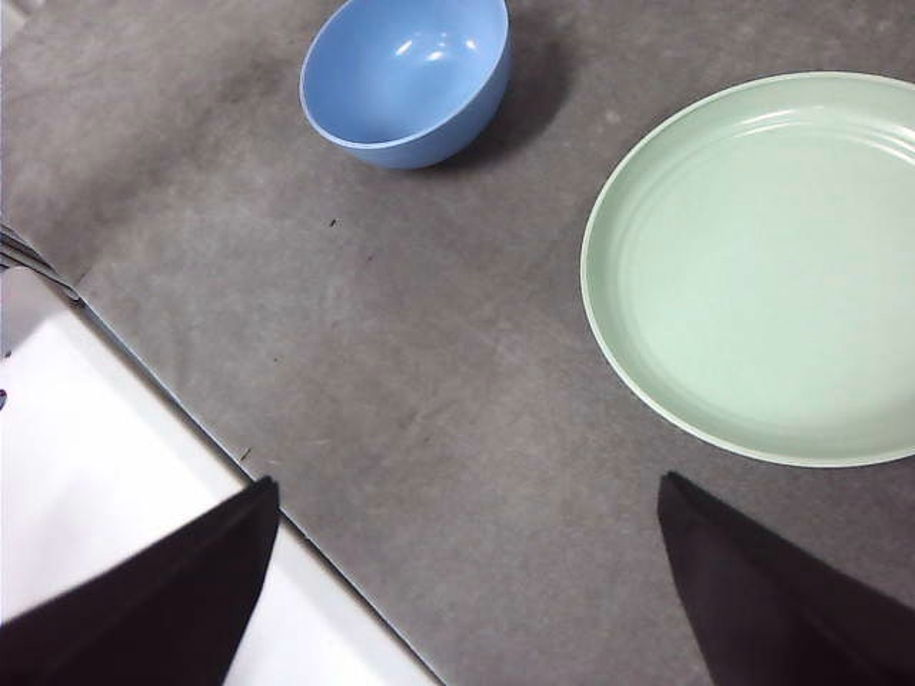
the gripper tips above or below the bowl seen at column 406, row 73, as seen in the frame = below
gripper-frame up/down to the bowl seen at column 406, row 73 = up: 8.3 centimeters
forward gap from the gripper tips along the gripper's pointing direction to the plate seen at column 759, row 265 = 21.1 centimeters
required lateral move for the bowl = left
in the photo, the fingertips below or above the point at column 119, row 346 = below
